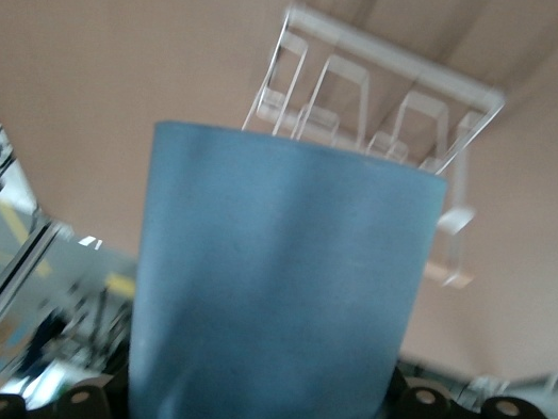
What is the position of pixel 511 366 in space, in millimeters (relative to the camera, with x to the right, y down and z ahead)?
(527, 355, 912)

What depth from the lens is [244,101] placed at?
50.0 cm

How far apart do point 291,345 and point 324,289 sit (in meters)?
0.017

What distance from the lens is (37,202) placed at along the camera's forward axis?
894mm

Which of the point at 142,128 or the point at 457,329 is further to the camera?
the point at 457,329

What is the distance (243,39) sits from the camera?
0.430 m

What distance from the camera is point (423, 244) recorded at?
10.8cm

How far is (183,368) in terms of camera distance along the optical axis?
10.7 cm

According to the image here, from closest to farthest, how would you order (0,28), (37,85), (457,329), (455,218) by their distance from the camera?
(455,218) → (0,28) → (37,85) → (457,329)

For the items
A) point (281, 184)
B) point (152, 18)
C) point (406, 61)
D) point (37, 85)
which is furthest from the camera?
point (37, 85)

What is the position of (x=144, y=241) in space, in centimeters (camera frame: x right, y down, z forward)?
(-3.6, 0.9, 11.3)

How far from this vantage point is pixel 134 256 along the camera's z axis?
98.7cm

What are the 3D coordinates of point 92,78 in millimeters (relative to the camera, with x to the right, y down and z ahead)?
(-244, -171, 542)

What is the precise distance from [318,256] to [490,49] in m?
0.356

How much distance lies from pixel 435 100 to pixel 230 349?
1.278 feet

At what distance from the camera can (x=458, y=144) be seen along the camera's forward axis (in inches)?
17.91

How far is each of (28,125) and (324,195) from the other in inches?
28.43

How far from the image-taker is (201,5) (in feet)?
1.351

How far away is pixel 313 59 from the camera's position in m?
0.421

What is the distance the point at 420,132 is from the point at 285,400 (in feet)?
1.344

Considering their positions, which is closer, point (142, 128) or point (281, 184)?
point (281, 184)

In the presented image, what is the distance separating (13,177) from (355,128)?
2.392ft
